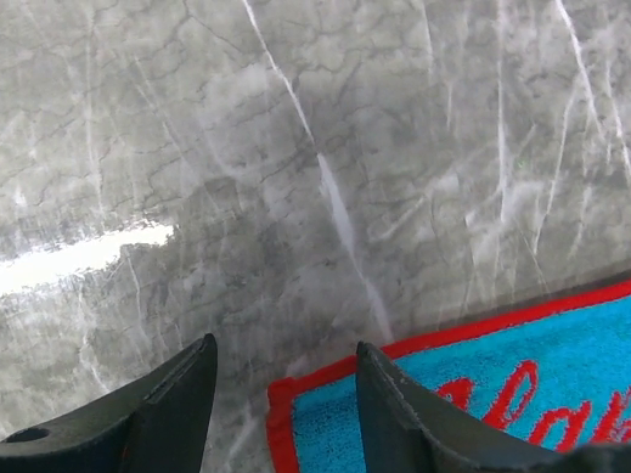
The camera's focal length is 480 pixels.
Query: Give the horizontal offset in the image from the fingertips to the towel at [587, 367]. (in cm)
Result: 11.4 centimeters right
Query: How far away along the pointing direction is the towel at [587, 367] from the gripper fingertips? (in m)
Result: approx. 0.013 meters
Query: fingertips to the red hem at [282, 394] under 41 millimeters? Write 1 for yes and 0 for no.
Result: 1
